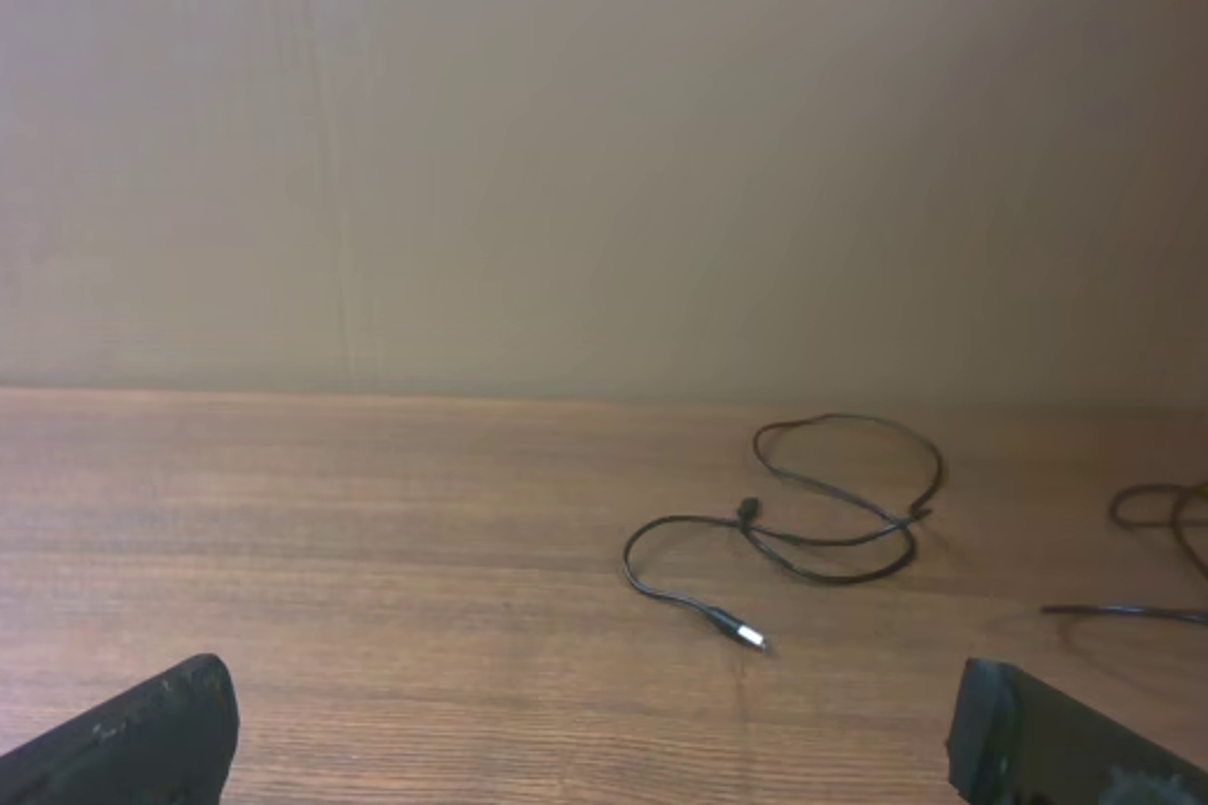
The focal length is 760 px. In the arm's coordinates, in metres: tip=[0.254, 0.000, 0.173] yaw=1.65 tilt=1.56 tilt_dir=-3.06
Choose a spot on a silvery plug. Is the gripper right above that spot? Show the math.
Silvery plug: at (742, 631)
Spot straight below the gripper: below the image
Gap right in the image ≈ 0.070 m
Gap up in the image ≈ 0.222 m
Image right, in the arm's axes = (cos(yaw), sin(yaw)) = (cos(1.65), sin(1.65)) = (-0.079, 0.997)
Image up, in the arm's axes = (-sin(yaw), cos(yaw)) = (-0.997, -0.079)
Move = gap right * image right + gap up * image up = 0.070 * (-0.079, 0.997) + 0.222 * (-0.997, -0.079) = (-0.227, 0.052) m
New position = tip + move = (0.254, 0.000) + (-0.227, 0.052) = (0.027, 0.052) m
Distance to move = sqrt((-0.227)^2 + 0.052^2) = 0.233 m
Lined up (within 0.02 m)? 0.233 >= 0.02, so no
